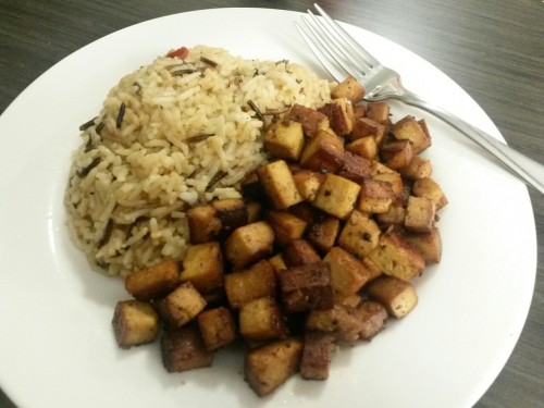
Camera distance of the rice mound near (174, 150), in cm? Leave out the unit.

39.3

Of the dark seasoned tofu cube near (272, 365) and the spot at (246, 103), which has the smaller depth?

dark seasoned tofu cube near (272, 365)

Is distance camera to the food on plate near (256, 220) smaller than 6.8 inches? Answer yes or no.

no

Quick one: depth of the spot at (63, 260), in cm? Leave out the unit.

37.9

